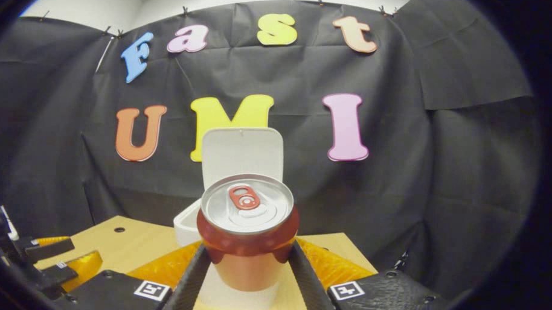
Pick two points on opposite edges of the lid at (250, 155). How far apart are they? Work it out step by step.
Actual span ≈ 19.3 cm
Edge pixels: (201, 159), (282, 153)
Span in the image = sqrt((282 - 201)^2 + (159 - 153)^2) = 81 px
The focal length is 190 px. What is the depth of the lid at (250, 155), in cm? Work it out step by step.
Depth = focal length * actual span / span in the image = 190 * 19.3 / 81 = 45.3 cm
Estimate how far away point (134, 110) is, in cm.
82.0
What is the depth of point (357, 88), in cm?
65.6
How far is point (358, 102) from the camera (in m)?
0.66
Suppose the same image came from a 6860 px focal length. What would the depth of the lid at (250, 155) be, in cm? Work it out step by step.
Depth = focal length * actual span / span in the image = 6860 * 19.3 / 81 = 1634.5 cm
